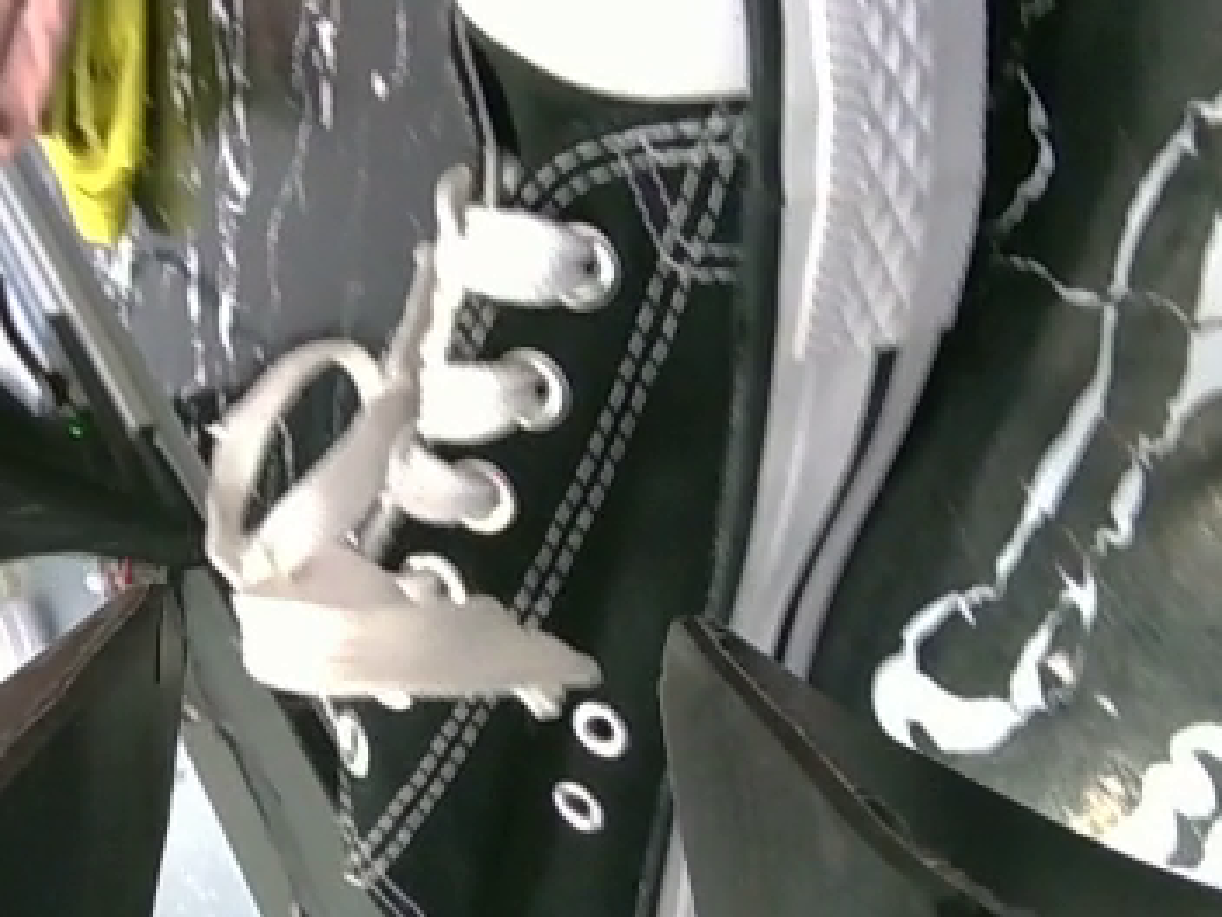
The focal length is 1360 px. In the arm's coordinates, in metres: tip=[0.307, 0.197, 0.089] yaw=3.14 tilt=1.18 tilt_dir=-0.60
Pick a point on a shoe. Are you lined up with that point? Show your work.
Shoe: at (643, 383)
Spot straight below the gripper: (940, 513)
Gap right in the picture ≈ -0.011 m
Gap up in the picture ≈ 0.021 m
Picture right, in the arm's axes = (cos(yaw), sin(yaw)) = (cos(3.14), sin(3.14)) = (-1.000, 0.002)
Picture up, in the arm's axes = (-sin(yaw), cos(yaw)) = (-0.002, -1.000)
Move = gap right × picture right + gap up × picture up = -0.011 × (-1.000, 0.002) + 0.021 × (-0.002, -1.000) = (0.011, -0.021) m
Target = tip + move = (0.307, 0.197) + (0.011, -0.021) = (0.318, 0.176) m
Distance to move = √(0.011² + (-0.021)²) = 0.024 m
Lined up (within 0.02 m)? 0.024 ≥ 0.02, so no
